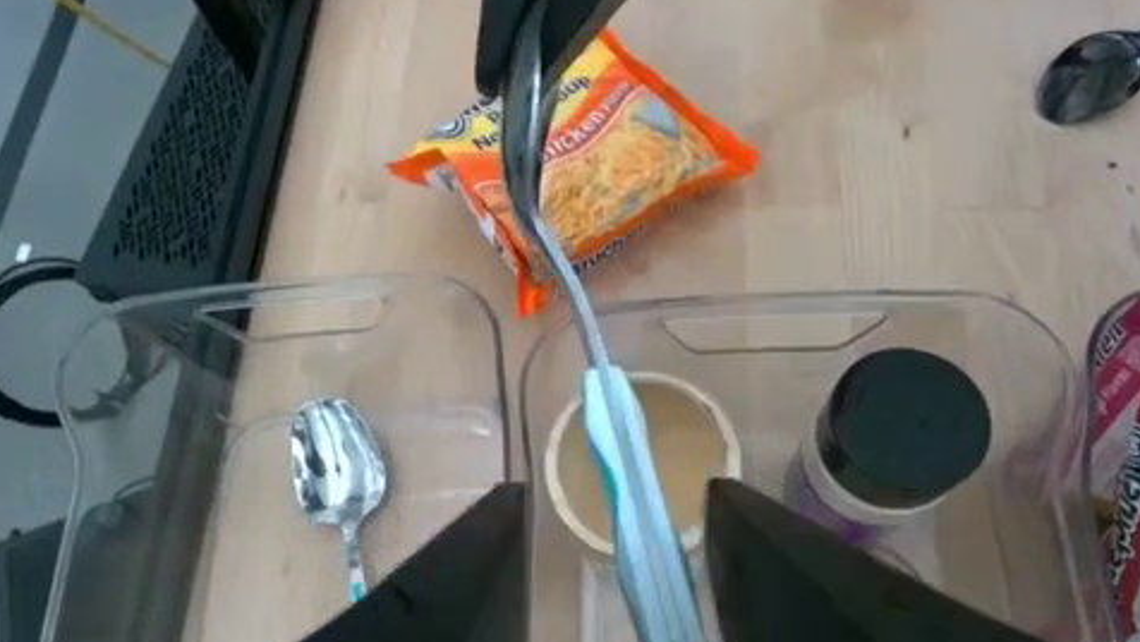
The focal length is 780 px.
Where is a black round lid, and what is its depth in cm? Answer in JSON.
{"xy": [901, 434], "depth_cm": 21.9}
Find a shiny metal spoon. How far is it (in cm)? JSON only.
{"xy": [336, 453], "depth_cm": 34.0}
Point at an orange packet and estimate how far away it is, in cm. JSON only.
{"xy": [640, 149], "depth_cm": 36.0}
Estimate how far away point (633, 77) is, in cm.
37.7
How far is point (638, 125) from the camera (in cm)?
36.5
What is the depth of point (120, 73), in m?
1.677
